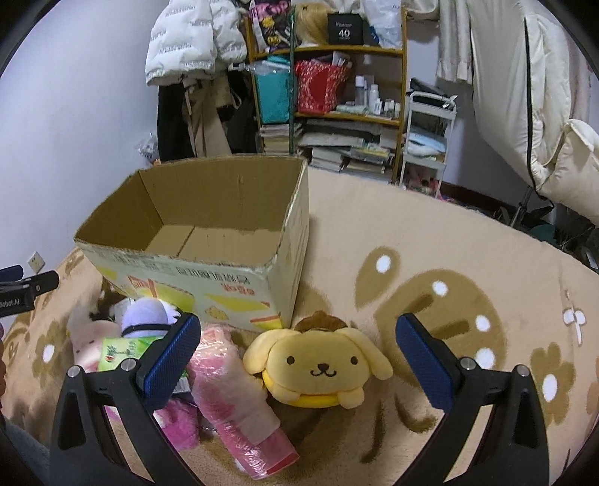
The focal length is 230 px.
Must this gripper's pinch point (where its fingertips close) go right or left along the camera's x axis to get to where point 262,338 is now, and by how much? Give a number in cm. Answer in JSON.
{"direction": "left", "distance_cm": 3.1}

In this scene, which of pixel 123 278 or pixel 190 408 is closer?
pixel 190 408

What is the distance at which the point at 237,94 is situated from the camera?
3.265 ft

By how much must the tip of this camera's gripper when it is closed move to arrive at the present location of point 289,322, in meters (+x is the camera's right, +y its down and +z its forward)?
(-0.010, 0.034, 0.082)

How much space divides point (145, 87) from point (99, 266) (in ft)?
4.159

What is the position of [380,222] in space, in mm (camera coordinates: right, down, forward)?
(122, -37, 324)

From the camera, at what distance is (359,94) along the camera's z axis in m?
0.849

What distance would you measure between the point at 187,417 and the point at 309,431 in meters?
0.100

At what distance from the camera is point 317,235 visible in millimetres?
313

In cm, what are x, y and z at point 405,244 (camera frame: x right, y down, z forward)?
(14.5, -0.5, 29.0)

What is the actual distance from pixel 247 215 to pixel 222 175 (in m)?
0.062

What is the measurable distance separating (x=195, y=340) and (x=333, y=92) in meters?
1.047

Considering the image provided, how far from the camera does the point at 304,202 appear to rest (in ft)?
0.737

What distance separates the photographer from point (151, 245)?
0.305m

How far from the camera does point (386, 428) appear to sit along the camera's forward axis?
139 mm

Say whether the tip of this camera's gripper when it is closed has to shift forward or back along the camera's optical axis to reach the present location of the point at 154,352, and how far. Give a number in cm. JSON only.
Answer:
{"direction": "back", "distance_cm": 6.1}

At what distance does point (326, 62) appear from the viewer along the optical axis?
2.413 feet

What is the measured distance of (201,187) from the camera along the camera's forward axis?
270 mm

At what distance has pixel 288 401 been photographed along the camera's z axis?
0.145 metres

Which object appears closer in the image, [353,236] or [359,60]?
[353,236]

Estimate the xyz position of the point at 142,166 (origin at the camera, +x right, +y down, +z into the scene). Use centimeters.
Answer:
(-88.6, -46.7, 103.3)

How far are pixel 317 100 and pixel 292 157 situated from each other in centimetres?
84.6

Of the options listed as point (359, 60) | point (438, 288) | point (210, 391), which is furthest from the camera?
point (359, 60)

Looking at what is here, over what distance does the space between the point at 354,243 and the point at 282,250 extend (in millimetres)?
169

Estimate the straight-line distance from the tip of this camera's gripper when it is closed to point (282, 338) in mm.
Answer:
62

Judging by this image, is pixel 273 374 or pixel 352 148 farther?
pixel 352 148

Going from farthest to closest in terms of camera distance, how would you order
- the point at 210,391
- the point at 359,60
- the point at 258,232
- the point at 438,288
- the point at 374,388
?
1. the point at 359,60
2. the point at 258,232
3. the point at 438,288
4. the point at 374,388
5. the point at 210,391
